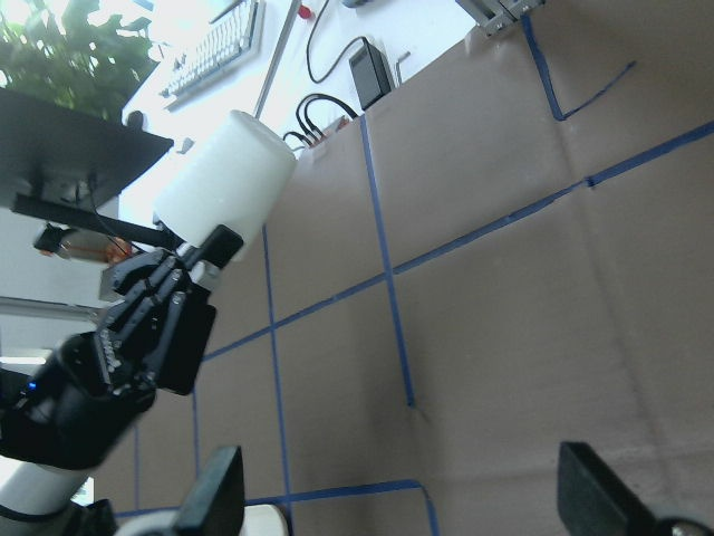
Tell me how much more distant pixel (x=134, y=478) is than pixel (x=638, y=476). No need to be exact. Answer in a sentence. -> The front-to-back separation from pixel (x=638, y=476) back to pixel (x=134, y=478) is 613mm.
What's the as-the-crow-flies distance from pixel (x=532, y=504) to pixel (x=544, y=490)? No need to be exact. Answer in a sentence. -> The segment joining pixel (x=532, y=504) and pixel (x=544, y=490) has a length of 18mm.
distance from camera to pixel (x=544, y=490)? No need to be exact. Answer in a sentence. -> Pixel (x=544, y=490) sits 465mm from the camera.
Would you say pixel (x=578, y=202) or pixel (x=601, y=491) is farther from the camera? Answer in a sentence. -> Between pixel (x=578, y=202) and pixel (x=601, y=491), the more distant from the lens is pixel (x=578, y=202).
